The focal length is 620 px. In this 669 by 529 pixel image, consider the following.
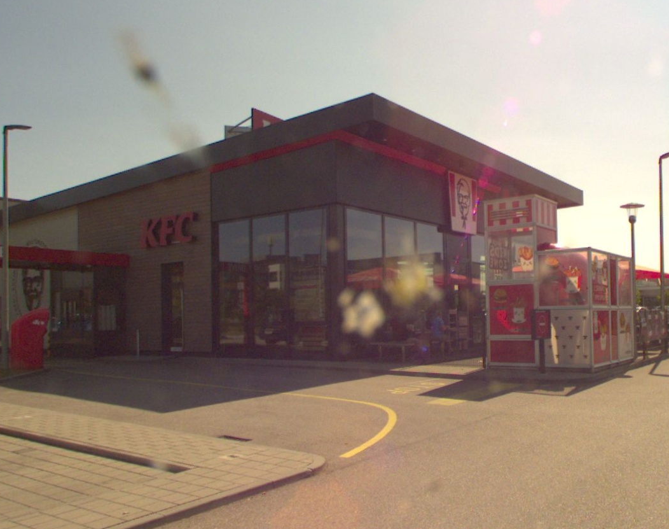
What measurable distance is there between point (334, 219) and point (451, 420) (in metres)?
9.38

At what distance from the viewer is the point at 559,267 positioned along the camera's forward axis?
41.7 ft

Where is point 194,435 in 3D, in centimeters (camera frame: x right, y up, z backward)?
(-155, -194, -737)

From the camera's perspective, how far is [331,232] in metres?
16.7

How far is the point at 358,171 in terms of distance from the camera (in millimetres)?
17111

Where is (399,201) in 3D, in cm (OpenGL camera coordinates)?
(201, 186, -1840)

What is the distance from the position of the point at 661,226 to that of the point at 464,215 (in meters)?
6.45

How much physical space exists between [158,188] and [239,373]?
9422 mm

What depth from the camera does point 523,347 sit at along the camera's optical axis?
12.9m

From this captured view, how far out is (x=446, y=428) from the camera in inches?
292

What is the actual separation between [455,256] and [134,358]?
11.1 meters

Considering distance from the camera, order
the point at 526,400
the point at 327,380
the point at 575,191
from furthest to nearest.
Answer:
the point at 575,191, the point at 327,380, the point at 526,400

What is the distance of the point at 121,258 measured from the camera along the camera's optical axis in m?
22.1

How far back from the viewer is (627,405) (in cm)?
850

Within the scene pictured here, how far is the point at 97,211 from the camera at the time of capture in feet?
79.3

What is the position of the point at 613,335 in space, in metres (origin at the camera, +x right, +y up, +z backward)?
(6.27, -1.56, -12.92)

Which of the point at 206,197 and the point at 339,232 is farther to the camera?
the point at 206,197

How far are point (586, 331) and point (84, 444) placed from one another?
9178mm

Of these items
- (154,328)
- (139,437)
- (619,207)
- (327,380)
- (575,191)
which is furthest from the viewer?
(575,191)

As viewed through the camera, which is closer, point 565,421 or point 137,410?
point 565,421

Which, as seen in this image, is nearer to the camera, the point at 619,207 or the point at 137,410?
the point at 137,410

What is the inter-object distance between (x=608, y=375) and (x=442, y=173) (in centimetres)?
997

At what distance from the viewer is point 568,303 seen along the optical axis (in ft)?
46.0
